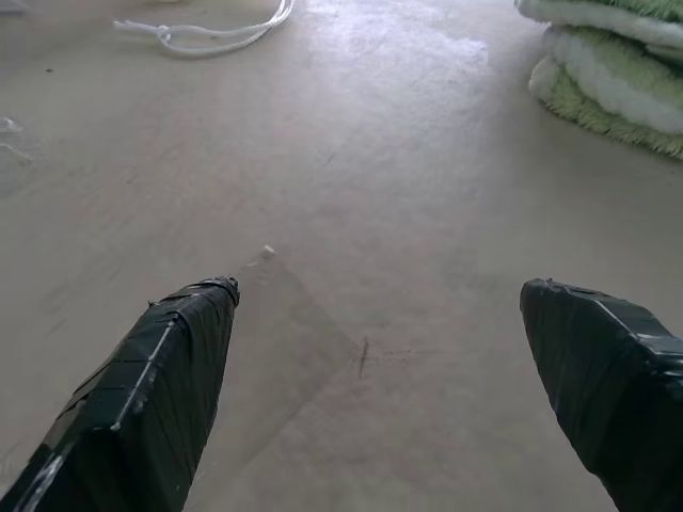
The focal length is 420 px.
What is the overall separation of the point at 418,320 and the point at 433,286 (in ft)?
0.043

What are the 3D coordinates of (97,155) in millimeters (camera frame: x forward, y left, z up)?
(174, 100, 42)

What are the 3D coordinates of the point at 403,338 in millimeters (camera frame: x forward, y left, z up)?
(123, -20, -24)

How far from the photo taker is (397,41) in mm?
220

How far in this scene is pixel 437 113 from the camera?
0.601 feet

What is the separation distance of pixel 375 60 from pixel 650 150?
0.419 ft

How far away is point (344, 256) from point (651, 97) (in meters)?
0.127

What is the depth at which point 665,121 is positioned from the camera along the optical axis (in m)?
0.148

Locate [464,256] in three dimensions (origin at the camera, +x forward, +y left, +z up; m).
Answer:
(0.139, -0.042, 0.000)

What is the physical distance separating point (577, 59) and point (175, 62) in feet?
0.617

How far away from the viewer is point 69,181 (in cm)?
16.5

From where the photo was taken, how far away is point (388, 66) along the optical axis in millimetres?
206

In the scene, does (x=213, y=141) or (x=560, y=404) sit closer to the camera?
(x=560, y=404)

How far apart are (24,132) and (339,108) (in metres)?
0.143

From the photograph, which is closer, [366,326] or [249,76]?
[366,326]

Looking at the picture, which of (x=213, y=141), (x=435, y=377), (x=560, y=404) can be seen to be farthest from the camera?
(x=213, y=141)

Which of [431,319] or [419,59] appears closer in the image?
[431,319]

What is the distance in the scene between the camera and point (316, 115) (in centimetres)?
18.5

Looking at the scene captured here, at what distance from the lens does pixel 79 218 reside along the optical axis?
15.3 centimetres

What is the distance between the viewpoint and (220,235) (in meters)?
0.145

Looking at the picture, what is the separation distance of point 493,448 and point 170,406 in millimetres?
81

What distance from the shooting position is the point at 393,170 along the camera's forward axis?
163mm

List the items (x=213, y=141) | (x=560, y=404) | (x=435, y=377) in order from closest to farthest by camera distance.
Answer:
(x=560, y=404) → (x=435, y=377) → (x=213, y=141)
